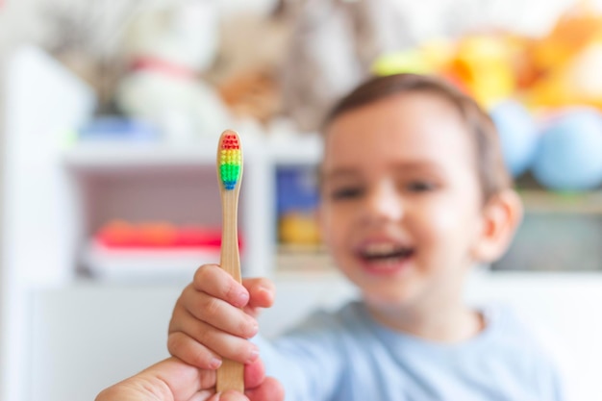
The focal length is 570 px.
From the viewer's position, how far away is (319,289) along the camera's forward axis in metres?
0.76

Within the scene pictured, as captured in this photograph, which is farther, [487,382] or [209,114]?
[209,114]

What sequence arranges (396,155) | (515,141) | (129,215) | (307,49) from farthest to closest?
(129,215), (307,49), (515,141), (396,155)

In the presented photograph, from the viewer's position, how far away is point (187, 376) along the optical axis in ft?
0.87

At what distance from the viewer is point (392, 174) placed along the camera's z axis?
1.59 feet

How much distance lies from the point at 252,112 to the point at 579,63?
22.7 inches

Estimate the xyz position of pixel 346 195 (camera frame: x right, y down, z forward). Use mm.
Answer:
(41, -4, 512)

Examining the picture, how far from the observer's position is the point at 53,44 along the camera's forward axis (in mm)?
1215

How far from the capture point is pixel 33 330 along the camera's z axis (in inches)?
28.4

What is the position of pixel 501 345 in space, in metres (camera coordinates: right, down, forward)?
(0.19, 0.14, 0.55)

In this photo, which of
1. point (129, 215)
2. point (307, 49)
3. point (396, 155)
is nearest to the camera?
point (396, 155)

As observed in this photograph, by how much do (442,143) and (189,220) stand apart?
766 millimetres

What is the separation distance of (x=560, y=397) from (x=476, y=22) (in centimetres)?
90

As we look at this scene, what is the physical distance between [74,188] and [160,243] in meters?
0.23

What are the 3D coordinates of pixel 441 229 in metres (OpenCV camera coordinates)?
(0.12, 0.03, 0.50)

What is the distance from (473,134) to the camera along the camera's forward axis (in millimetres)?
549

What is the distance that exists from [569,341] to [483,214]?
163 mm

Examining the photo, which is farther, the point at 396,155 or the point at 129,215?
the point at 129,215

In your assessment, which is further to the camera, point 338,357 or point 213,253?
point 213,253

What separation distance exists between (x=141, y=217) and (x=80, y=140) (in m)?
0.27

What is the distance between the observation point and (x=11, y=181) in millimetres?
787

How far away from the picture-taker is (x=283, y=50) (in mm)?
1129

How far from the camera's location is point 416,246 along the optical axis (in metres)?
0.49
